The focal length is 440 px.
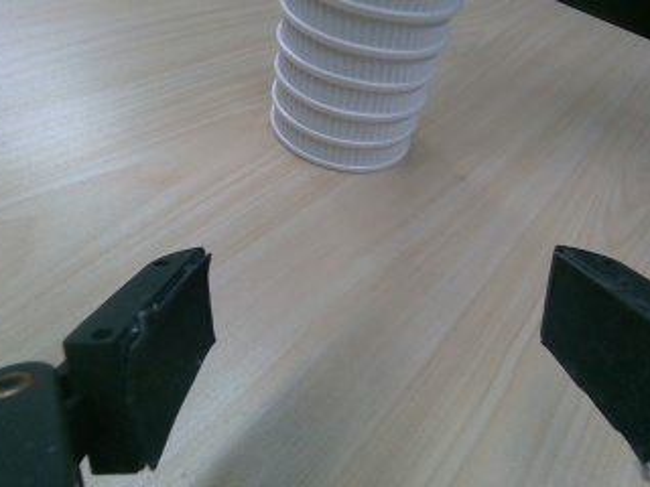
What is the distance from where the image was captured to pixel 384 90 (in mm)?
190

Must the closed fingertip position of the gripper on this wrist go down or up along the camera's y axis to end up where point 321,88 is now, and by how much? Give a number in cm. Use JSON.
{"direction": "up", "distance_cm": 7.6}

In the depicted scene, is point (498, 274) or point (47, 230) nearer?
point (47, 230)

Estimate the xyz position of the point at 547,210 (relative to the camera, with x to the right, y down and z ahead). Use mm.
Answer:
(118, -18, 231)

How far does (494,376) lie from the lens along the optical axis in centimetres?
16.1

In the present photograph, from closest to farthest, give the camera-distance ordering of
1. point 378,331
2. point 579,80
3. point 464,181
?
1. point 378,331
2. point 464,181
3. point 579,80

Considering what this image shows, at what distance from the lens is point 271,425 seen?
0.452 ft

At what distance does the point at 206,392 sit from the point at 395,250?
3.83 inches

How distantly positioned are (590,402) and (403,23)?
0.525 ft

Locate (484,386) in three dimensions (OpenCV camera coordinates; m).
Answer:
(0.058, 0.052, 0.158)

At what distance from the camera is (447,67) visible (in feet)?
1.058

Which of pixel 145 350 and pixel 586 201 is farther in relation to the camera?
pixel 586 201

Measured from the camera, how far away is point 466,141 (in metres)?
0.261

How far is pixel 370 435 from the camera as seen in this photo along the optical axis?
0.460 feet

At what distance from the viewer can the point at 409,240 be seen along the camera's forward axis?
20.0 centimetres

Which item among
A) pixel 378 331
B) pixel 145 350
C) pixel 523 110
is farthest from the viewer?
pixel 523 110

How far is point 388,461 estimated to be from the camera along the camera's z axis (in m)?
0.136

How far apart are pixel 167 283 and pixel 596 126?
322 mm

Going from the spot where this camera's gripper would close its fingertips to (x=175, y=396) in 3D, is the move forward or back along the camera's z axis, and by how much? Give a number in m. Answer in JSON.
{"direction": "back", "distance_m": 0.032}

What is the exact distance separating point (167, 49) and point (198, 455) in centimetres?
24.0

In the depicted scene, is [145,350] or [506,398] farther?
[506,398]

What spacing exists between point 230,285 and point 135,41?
194 millimetres

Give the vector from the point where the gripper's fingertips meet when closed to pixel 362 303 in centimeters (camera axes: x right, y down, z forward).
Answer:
(0.2, 1.6, 6.0)

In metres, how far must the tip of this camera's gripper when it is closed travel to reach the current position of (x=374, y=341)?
0.058

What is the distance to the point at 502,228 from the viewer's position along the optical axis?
0.707 feet

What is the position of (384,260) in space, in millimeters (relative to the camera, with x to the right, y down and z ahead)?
(26, 7, 189)

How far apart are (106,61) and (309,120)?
134 mm
